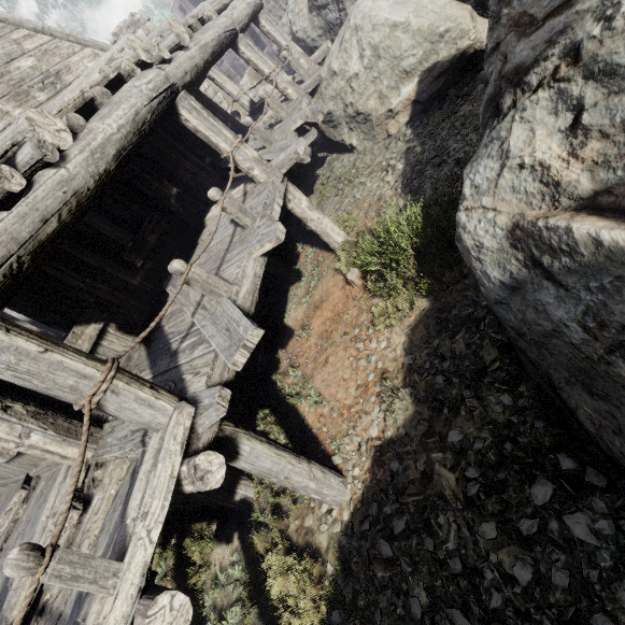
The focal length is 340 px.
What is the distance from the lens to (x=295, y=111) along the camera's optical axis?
7.89 metres

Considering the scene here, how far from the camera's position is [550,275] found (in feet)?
8.25

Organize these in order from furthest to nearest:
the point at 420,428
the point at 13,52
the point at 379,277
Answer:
1. the point at 13,52
2. the point at 379,277
3. the point at 420,428

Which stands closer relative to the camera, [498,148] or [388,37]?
[498,148]

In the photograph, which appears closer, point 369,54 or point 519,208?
point 519,208

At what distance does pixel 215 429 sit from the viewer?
11.5 feet

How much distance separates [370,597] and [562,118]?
4780mm

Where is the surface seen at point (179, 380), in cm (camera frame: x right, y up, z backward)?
(-155, -79, -408)

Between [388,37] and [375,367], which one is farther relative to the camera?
[388,37]

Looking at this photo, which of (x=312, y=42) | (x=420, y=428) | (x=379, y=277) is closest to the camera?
(x=420, y=428)

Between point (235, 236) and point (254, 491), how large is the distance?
4.23 metres

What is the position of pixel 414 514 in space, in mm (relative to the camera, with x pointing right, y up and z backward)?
(1131, -2222, -3757)

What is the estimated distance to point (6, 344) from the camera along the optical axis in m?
2.78

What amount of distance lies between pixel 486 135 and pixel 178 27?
6251 mm

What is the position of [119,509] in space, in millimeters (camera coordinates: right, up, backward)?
(-1952, -2006, -3579)

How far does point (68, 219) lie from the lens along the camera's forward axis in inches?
141

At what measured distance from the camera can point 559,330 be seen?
8.42ft

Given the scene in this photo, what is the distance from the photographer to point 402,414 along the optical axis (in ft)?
14.6

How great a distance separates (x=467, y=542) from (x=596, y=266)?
2.77 meters

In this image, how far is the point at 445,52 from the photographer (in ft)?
22.3

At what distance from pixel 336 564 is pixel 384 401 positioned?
2.03 m

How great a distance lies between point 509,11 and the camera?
2879 millimetres

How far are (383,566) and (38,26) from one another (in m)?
10.8
